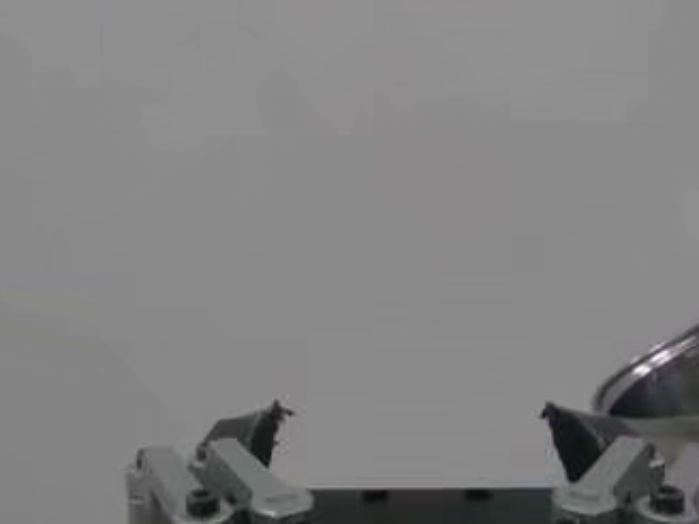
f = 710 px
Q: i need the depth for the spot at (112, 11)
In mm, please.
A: 676mm
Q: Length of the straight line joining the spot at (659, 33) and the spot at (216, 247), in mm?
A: 504mm
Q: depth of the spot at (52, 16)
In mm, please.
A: 671mm
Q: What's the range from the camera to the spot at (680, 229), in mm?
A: 701mm
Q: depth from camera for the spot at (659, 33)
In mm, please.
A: 718mm
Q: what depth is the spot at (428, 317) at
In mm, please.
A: 681mm
